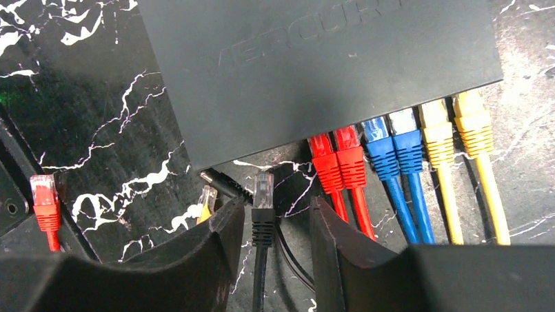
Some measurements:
Sideways move to line up with the red plug near (46,201), please. Report lengths in centimeters. No need to be exact. Spell it out.
left seventeen centimetres

From the tips of the fingers, how far forward along the approach axis is the red plug near (46,201) in centimeters? No need to be exact. Spell it out.
four centimetres

